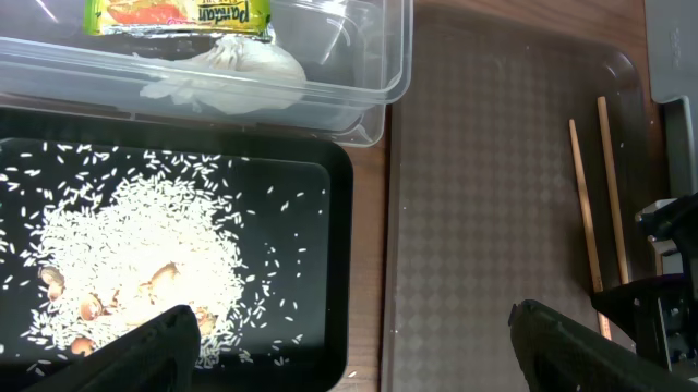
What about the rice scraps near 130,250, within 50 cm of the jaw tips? Yep.
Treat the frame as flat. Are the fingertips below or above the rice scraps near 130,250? Below.
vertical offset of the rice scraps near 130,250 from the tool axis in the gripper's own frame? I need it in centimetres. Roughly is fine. 8 cm down.
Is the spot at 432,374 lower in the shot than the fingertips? Yep.
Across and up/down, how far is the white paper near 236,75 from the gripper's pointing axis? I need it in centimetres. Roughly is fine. 7 cm left, 4 cm up.
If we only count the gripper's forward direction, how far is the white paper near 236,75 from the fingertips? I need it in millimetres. ~148 mm.
